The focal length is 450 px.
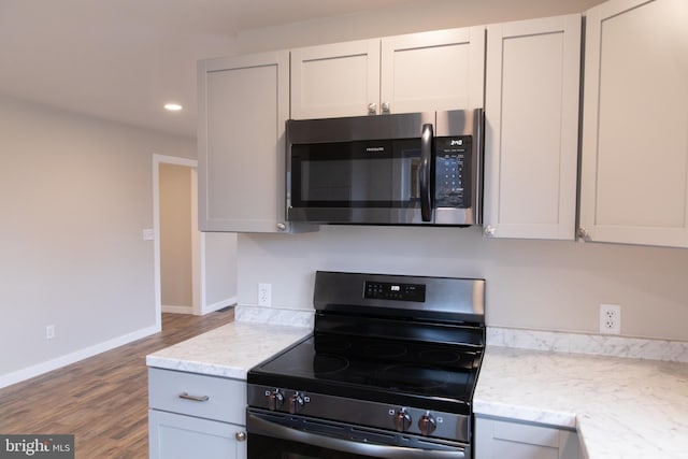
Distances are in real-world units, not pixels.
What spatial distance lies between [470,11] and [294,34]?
82 centimetres

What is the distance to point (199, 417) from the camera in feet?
5.32

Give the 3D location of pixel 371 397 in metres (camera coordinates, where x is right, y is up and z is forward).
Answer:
(0.08, -0.52, 1.37)

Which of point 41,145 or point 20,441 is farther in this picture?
point 41,145

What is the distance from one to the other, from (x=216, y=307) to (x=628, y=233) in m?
5.69

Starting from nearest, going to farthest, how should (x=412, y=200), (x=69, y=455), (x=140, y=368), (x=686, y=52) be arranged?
(x=686, y=52) → (x=412, y=200) → (x=69, y=455) → (x=140, y=368)

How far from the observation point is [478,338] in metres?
1.79

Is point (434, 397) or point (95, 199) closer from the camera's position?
point (434, 397)

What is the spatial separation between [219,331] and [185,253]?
4.32 m

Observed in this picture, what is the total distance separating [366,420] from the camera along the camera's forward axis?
1.38 meters

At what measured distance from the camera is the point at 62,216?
13.2 feet

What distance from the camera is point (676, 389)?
139 centimetres

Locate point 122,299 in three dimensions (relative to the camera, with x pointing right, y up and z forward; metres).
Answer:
(-2.33, -0.73, 4.68)

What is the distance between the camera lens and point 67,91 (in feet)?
11.1

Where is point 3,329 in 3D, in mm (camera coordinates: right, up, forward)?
(-2687, -790, 3520)

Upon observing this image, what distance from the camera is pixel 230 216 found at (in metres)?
1.96

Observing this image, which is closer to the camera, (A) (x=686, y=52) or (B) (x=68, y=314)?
(A) (x=686, y=52)

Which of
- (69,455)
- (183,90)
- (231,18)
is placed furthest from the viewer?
(183,90)

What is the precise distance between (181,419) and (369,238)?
3.47ft

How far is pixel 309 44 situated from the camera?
2.12 m

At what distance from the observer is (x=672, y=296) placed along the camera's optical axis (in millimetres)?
1665

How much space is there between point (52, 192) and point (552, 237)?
160 inches

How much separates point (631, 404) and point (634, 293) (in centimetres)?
57
